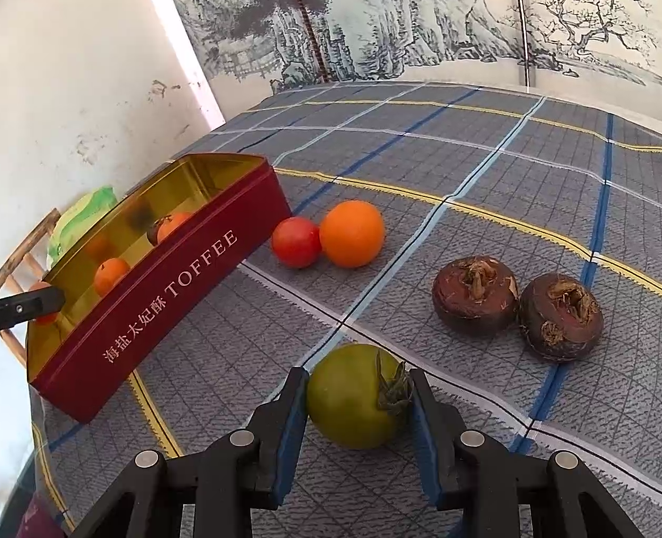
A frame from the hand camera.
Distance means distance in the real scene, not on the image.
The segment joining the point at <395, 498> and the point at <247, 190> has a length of 7.7in.
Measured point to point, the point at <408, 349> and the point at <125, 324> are 6.5in apart.
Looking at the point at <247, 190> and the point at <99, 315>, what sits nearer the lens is the point at <99, 315>.
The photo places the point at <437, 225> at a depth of 7.7in.
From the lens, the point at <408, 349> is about 5.5in away.
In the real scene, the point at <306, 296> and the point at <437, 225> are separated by 3.6in, point to point.
